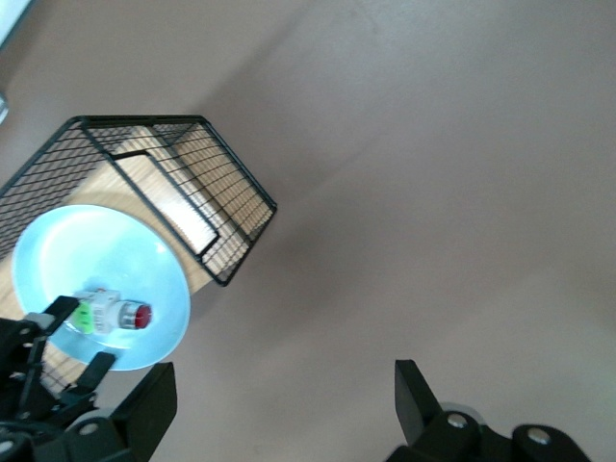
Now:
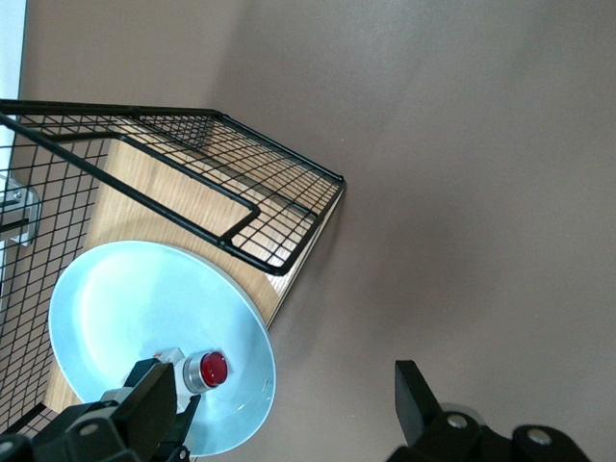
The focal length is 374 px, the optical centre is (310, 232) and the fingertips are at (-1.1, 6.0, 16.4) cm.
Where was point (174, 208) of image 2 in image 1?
[161, 207]
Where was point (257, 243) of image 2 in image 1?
[214, 261]
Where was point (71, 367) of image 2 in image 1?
[22, 277]
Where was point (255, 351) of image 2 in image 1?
[174, 312]
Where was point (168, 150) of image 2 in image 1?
[172, 169]
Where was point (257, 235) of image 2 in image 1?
[216, 255]
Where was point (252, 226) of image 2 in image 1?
[214, 248]
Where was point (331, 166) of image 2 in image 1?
[271, 193]
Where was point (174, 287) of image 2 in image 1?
[132, 250]
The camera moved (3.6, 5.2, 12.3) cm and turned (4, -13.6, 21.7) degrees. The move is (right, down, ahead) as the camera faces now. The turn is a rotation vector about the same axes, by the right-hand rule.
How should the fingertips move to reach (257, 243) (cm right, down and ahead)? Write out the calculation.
Match in image 1: (214, 261)
Lens distortion: small
Without the rotation = (214, 261) rotated by (-4, 13.6, -21.7) degrees = (324, 302)
Parallax in x = 324 - 257 = 67 px
Pixels from centre = 324 - 310 = 14 px
Depth = (focal length * move right - pixels from centre * move ahead) / parallax = (374 * 3.6 - 14 * 12.3) / 67 = (1346.4 - 172.2) / 67 = 1174.2 / 67 = 17.5 cm
Right of the camera = (x - centre x) * depth / focal length = (257 - 310) * 17.5 / 374 = -2.5 cm
Down from the camera = (y - centre y) * depth / focal length = (243 - 232) * 17.5 / 374 = 0.5 cm
Offset = (right, down, depth) - fingertips = (-2.5, 0.5, 17.5) - (-1.1, 6.0, 16.4) = (-1.4, -5.5, 1.1) cm
Is that point where the fingertips would close? no
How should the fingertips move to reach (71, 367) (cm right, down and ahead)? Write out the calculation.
Match in image 1: (22, 277)
Lens distortion: small
Without the rotation = (22, 277) rotated by (-4, 13.6, -21.7) degrees = (174, 373)
Parallax in x = 174 - 71 = 103 px
Pixels from centre = 174 - 310 = -136 px
Depth = (focal length * move right - pixels from centre * move ahead) / parallax = (374 * 3.6 - (-136) * 12.3) / 103 = (1346.4 - (-1672.8)) / 103 = 3019.2 / 103 = 29.3 cm
Right of the camera: about -19.0 cm
Down from the camera: about 10.7 cm
Offset = (right, down, depth) - fingertips = (-19.0, 10.7, 29.3) - (-1.1, 6.0, 16.4) = (-17.9, 4.7, 12.9) cm
Is that point where the fingertips would close? no
